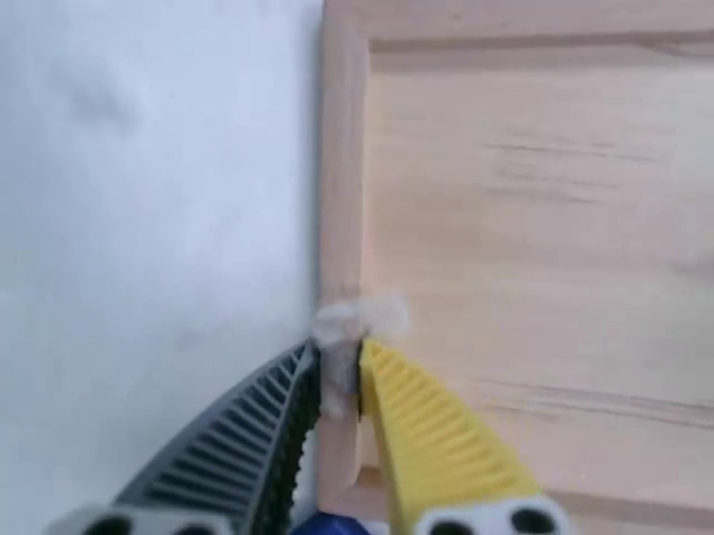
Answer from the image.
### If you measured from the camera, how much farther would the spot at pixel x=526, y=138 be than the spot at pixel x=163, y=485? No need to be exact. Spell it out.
Three centimetres.

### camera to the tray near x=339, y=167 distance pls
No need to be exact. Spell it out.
Eleven centimetres.

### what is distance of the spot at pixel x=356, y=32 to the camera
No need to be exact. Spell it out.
Eleven centimetres.

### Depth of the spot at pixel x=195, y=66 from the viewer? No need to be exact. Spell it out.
Eleven centimetres.

